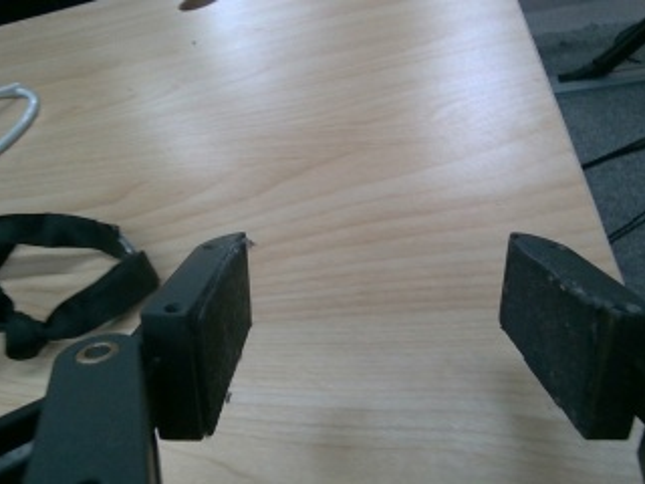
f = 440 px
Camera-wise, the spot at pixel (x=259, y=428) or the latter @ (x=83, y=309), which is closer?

The nearer one is the spot at pixel (x=259, y=428).

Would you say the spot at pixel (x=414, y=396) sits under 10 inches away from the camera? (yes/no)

Yes

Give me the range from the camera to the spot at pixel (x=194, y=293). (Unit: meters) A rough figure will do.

Around 0.08 meters.

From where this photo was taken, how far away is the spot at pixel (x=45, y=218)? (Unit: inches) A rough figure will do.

That's 8 inches.

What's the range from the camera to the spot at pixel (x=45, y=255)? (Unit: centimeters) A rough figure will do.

Estimated at 21 centimeters.

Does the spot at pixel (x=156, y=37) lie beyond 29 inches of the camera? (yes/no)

No

